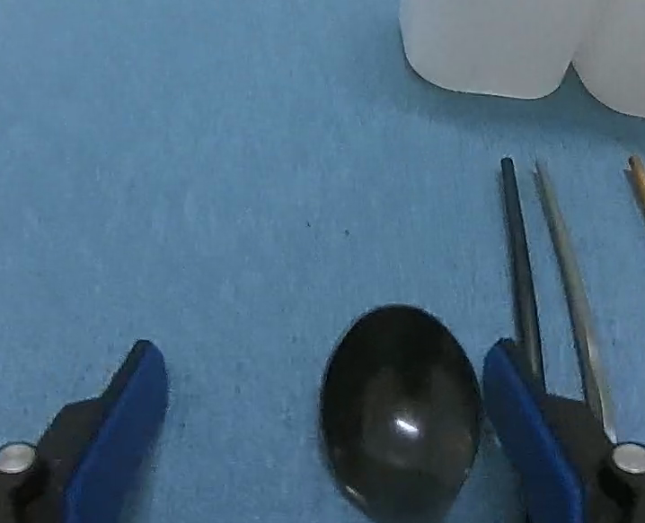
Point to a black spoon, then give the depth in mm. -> (401, 422), 107 mm
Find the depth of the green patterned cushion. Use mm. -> I don't see the green patterned cushion anywhere in the frame.
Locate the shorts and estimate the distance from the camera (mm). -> The camera can't see the shorts from here.
